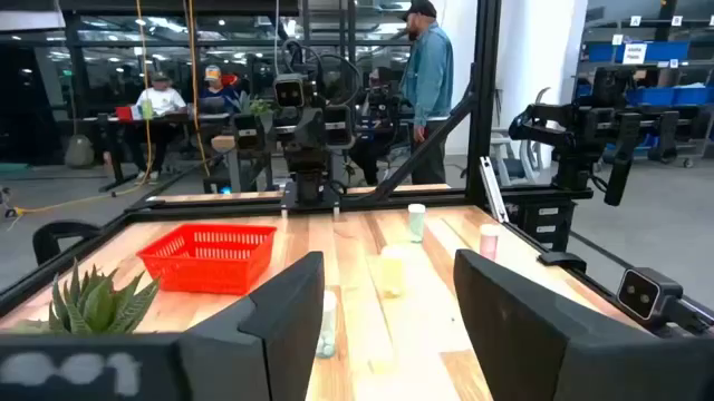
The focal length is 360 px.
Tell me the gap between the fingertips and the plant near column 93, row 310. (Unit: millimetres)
About 271 millimetres
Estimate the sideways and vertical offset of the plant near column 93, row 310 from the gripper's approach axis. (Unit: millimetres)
Left 211 millimetres, down 111 millimetres
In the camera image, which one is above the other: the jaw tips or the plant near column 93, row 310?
The jaw tips
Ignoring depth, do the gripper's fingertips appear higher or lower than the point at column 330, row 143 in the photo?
Lower
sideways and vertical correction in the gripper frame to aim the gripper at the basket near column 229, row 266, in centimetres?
Left 17.2 centimetres, down 16.8 centimetres
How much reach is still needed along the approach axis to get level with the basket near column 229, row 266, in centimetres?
About 29.4 centimetres
